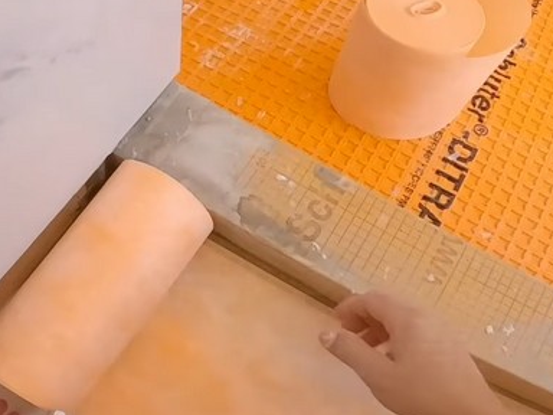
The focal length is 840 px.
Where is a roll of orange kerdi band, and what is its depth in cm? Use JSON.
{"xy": [95, 288], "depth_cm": 84.5}
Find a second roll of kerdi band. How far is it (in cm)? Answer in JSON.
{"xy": [425, 49], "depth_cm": 83.6}
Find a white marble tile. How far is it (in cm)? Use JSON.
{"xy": [12, 103], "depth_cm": 70.0}
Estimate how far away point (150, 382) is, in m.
0.905
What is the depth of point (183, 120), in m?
0.961
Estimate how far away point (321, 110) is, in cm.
100.6
